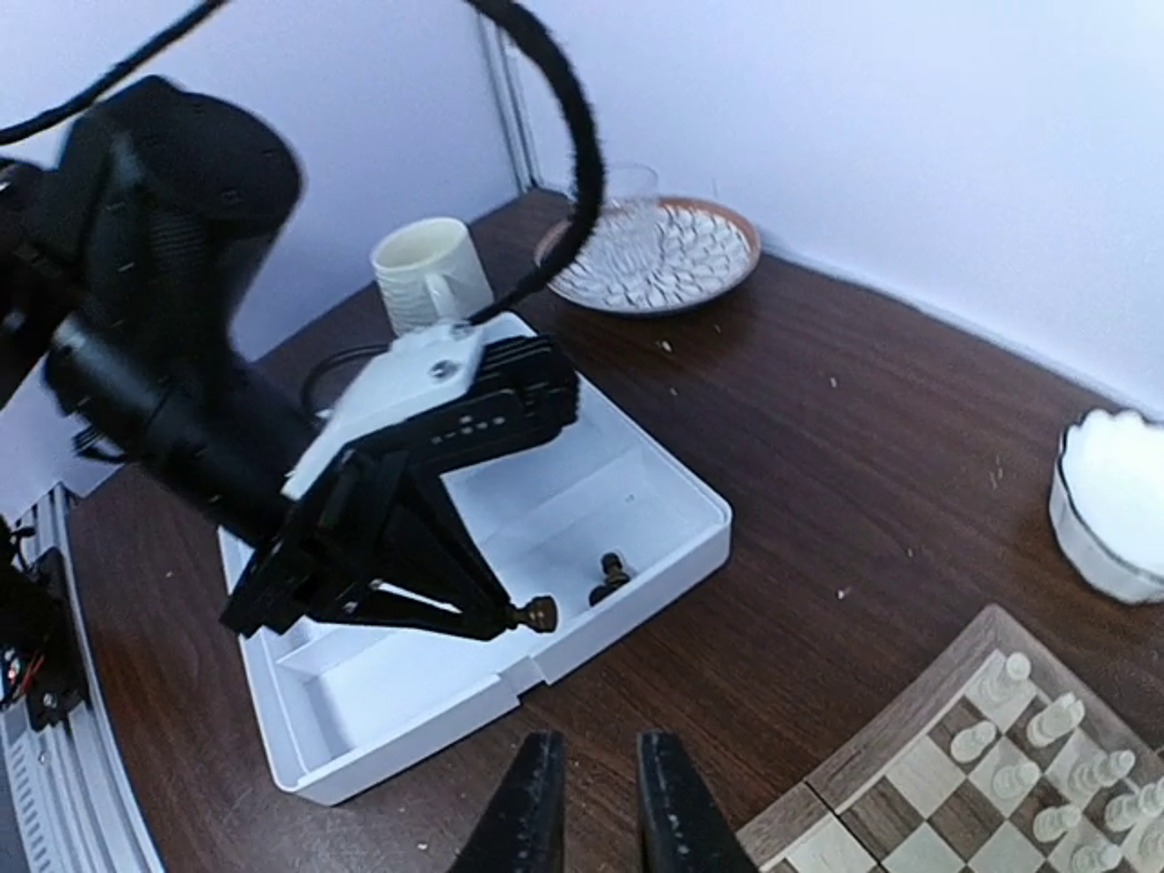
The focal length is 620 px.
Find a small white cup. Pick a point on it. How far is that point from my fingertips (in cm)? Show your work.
Where the fingertips would meet: pixel (601, 762), depth ≈ 9.2 cm
Small white cup: pixel (426, 264), depth ≈ 49.3 cm
Forward = object depth - fingertip depth = 49.3 - 9.2 = 40.1 cm
Right of the fingertips ≈ -14.0 cm
Down from the fingertips ≈ -19.5 cm
Distance = √(forward² + right² + down²) = √(40.1² + (-14.0)² + (-19.5)²) = 46.7 cm
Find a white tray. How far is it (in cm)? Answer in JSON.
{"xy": [357, 704], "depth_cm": 31.8}
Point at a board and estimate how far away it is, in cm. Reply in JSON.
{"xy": [892, 804], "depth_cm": 21.9}
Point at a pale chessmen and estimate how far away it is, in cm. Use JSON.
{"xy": [1061, 717], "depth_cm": 20.0}
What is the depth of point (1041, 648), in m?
0.250
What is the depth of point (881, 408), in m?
0.416
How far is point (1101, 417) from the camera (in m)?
0.320
